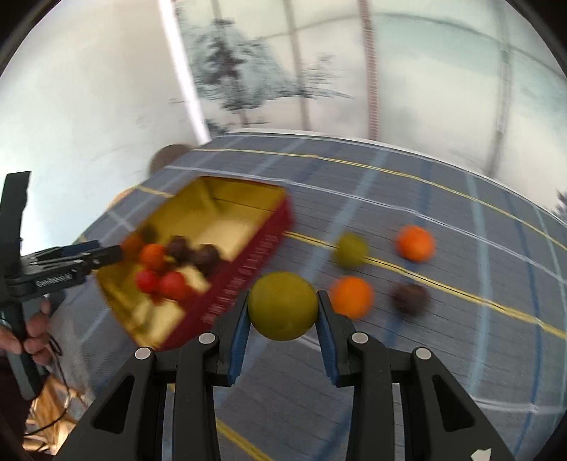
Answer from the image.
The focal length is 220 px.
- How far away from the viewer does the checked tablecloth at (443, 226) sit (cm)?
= 24.1
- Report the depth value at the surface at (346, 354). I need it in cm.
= 6.8
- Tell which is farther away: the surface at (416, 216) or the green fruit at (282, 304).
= surface at (416, 216)
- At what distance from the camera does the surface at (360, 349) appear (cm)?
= 6.7
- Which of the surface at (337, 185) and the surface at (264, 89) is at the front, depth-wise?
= surface at (337, 185)
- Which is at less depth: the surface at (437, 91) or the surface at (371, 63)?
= surface at (437, 91)
